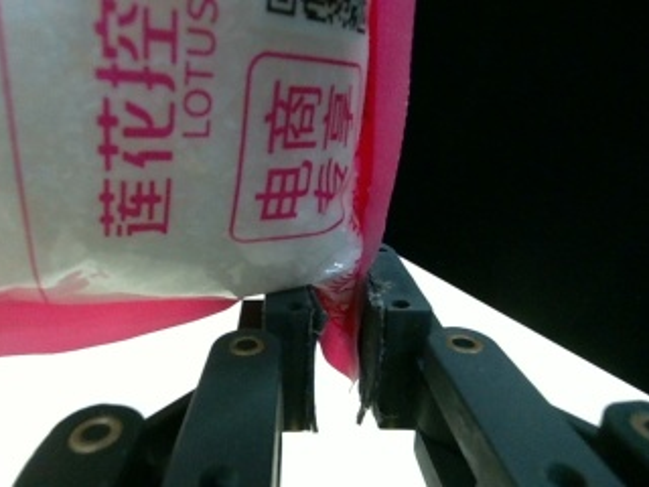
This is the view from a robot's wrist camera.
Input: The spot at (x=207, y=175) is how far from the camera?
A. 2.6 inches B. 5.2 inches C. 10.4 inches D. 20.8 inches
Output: A. 2.6 inches
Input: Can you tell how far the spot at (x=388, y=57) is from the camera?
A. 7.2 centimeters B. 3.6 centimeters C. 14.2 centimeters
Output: A. 7.2 centimeters
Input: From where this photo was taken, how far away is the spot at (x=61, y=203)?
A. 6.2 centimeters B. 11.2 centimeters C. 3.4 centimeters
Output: A. 6.2 centimeters
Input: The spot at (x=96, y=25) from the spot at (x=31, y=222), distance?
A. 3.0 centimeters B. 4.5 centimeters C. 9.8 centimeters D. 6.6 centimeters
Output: A. 3.0 centimeters
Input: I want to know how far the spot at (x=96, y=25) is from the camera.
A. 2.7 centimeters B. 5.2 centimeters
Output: B. 5.2 centimeters
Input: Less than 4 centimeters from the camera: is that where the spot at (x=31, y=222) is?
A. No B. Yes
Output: A. No
